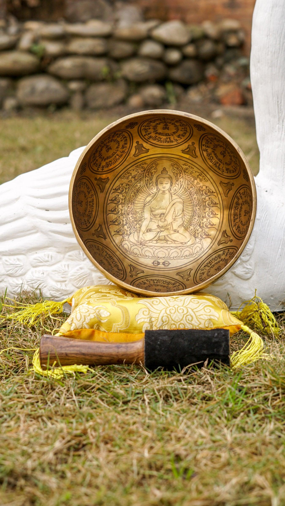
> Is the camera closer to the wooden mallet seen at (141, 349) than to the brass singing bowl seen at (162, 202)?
Yes.
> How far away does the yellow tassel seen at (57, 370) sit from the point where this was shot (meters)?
Around 0.711 m.
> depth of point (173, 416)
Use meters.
Around 0.658 m.
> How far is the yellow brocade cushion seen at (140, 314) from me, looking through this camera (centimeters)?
Around 75.9 cm.
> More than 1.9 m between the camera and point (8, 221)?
No.
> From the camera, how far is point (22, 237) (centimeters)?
Around 85.2 cm.
